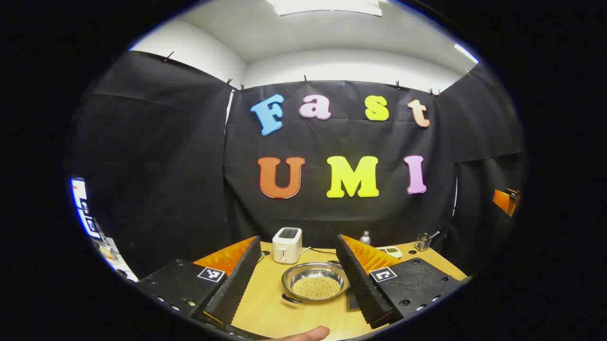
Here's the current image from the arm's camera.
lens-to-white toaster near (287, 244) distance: 0.589 m.
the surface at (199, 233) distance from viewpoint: 0.679 m.
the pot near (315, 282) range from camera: 0.452 m.
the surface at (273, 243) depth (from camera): 0.600 m.
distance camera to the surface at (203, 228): 0.710 m.
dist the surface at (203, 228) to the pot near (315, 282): 0.707 m.
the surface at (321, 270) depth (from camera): 0.511 m.
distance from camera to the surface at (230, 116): 0.960 m.
